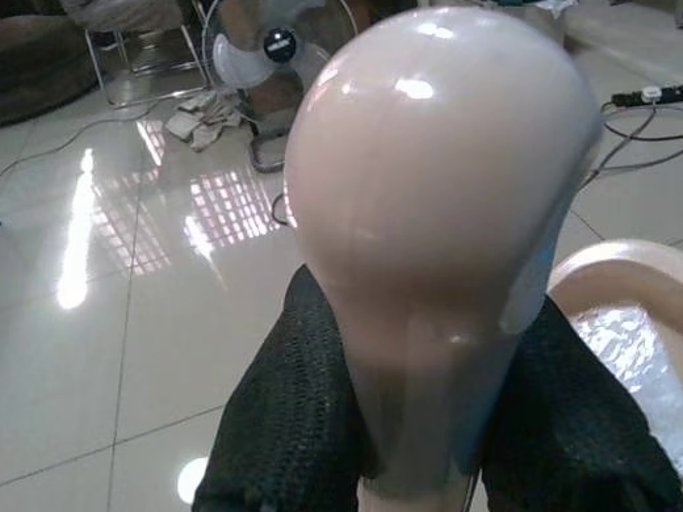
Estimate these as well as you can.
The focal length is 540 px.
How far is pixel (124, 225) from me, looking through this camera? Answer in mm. 1449 mm.
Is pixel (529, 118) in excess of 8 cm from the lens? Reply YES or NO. NO.
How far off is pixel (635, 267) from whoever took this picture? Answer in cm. 50.5 cm.
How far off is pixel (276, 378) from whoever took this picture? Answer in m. 0.063 m.
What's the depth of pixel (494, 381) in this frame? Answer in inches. 2.4 in.
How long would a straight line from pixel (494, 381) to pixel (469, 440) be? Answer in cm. 1.1 cm.
